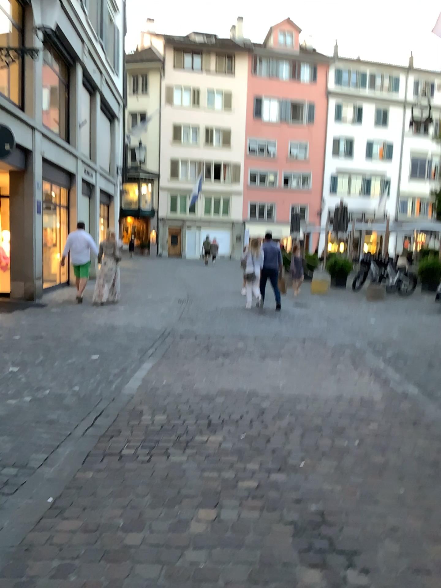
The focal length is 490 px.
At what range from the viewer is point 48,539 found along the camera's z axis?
2271 millimetres

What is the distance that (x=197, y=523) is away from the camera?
2400mm

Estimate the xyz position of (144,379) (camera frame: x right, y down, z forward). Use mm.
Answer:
(-762, 930, 4992)

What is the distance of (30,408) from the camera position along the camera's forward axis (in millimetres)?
4027

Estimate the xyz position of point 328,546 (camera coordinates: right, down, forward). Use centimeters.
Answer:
(49, 117, 222)

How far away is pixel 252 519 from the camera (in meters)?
2.45

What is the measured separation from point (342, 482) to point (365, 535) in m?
0.50

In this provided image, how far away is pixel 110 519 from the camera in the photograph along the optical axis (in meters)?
2.44

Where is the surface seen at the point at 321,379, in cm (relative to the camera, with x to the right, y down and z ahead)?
(99, 89, 478)

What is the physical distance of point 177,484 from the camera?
9.18 feet

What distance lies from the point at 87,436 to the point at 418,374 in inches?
121

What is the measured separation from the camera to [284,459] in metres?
3.11

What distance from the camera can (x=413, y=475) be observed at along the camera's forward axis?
3.04 m

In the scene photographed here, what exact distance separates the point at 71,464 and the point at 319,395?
219 centimetres

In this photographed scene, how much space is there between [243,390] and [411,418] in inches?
57.7

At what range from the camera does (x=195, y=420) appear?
383cm
